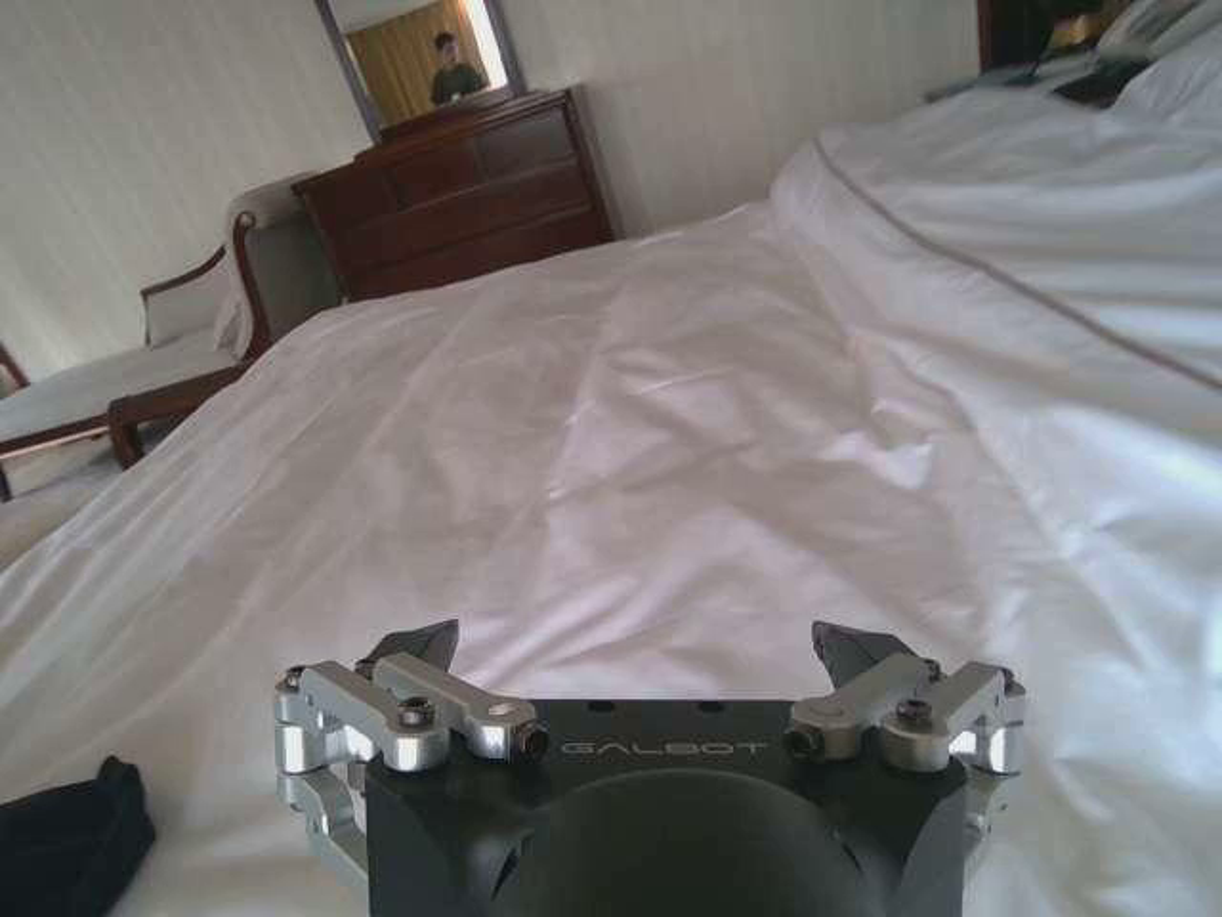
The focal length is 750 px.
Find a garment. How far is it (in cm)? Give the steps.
Location: (455, 81)
Endpoints: (432, 90), (479, 72)
Span in pixels = √((479 − 432)² + (90 − 72)²) = 50 px
Physical span ≈ 21.0 cm
Distance = focal length × physical span / span in pixels = 750 × 21.0 / 50 = 315.0 cm
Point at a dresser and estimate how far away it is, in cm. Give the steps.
Location: (472, 191)
Endpoints: (319, 229), (590, 159)
Span in pixels = √((590 − 319)² + (229 − 159)²) = 280 px
Physical span ≈ 112.1 cm
Distance = focal length × physical span / span in pixels = 750 × 112.1 / 280 = 300.3 cm
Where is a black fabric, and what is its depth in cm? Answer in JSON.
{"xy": [73, 841], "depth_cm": 43.4}
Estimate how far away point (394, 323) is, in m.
1.342
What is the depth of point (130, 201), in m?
3.440
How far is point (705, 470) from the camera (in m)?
0.590
